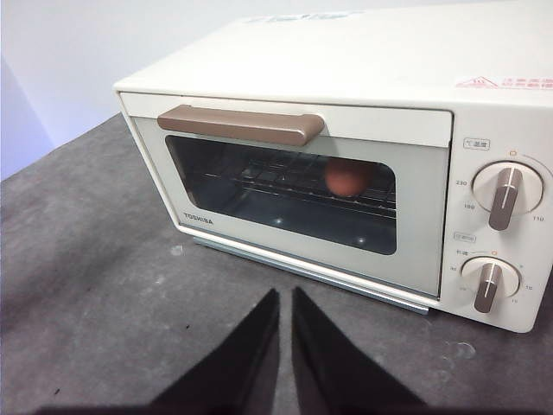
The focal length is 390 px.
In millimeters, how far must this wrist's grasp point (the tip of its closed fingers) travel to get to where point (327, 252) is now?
230

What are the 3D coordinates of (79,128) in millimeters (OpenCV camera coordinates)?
(-664, -253, 1273)

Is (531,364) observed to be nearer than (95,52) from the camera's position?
Yes

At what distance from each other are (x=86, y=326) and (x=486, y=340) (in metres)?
0.377

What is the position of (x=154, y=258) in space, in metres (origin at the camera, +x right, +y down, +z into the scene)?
(-0.156, 0.063, 0.471)

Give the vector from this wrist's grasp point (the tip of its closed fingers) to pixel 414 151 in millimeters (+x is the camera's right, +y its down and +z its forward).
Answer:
(80, -64, 120)

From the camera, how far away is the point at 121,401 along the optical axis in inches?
13.00

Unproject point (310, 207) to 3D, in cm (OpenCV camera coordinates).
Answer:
(3.2, 0.2, 45.6)

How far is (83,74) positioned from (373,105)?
1091 mm

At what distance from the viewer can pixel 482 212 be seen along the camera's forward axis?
0.793 ft

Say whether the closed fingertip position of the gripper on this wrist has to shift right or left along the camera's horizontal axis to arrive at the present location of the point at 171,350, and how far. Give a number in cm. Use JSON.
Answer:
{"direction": "left", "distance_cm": 10.4}

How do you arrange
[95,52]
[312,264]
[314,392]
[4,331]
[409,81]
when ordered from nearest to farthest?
[314,392], [409,81], [312,264], [4,331], [95,52]

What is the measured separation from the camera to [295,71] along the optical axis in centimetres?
29.6

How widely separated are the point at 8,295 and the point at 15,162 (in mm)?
1098

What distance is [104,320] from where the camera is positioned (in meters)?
0.405

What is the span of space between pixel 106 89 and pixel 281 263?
36.28 inches

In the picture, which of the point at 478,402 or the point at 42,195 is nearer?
the point at 478,402

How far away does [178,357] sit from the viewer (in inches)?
13.95

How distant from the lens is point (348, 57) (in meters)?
0.299

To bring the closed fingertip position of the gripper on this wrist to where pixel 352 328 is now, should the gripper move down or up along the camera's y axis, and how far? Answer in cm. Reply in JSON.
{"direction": "down", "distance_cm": 7.9}

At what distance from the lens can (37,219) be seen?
592 millimetres

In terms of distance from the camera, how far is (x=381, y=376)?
0.242ft

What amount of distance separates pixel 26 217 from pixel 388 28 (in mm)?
576

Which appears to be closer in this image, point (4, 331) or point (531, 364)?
point (531, 364)

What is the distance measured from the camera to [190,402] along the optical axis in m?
0.067

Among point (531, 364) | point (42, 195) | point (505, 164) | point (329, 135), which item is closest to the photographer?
point (505, 164)

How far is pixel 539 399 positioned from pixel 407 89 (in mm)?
236
